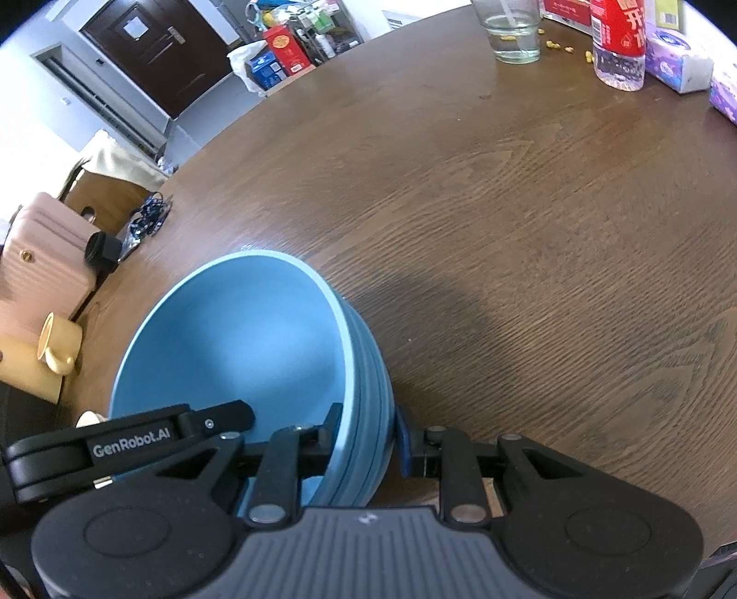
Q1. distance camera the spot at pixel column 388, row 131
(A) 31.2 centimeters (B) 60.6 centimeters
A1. A

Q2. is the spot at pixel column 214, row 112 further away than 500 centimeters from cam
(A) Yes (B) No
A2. B

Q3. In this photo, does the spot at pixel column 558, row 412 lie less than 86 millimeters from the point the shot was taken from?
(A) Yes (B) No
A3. B

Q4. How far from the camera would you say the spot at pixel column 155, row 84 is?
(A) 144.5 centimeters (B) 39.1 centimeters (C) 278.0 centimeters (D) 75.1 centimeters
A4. C

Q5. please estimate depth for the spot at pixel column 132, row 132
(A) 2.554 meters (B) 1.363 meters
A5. A

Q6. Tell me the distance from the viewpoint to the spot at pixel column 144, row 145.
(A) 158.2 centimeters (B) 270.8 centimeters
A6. B

